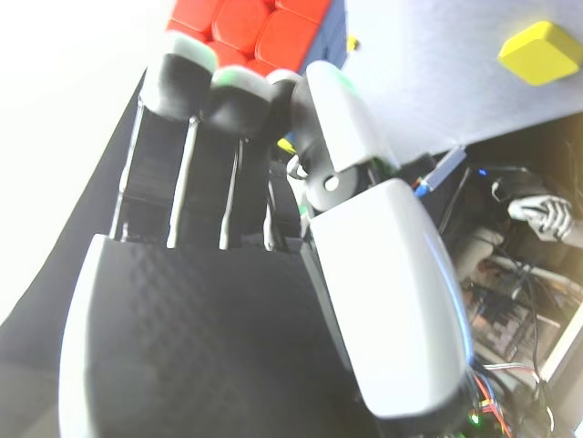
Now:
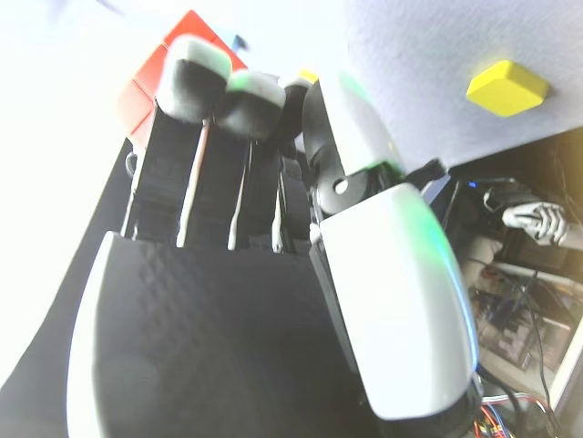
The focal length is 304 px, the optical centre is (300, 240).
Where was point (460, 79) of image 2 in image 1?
[494, 41]
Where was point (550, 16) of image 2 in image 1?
out of view
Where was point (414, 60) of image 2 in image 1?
[449, 16]
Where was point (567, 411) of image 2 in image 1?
[556, 393]
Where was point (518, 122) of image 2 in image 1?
[547, 95]
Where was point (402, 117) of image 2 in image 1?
[425, 83]
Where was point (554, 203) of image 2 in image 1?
[562, 198]
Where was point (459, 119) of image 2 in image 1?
[485, 88]
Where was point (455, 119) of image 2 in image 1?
[480, 89]
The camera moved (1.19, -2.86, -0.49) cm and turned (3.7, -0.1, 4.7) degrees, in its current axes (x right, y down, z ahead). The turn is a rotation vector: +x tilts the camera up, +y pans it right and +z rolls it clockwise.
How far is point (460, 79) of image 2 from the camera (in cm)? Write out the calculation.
In image 1: (494, 41)
Lens distortion: too large to triangulate
Depth by eye ≈ 33.0 cm
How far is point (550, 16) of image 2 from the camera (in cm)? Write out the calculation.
In image 1: out of view, so can't triangulate
Depth by eye ≈ 22.1 cm
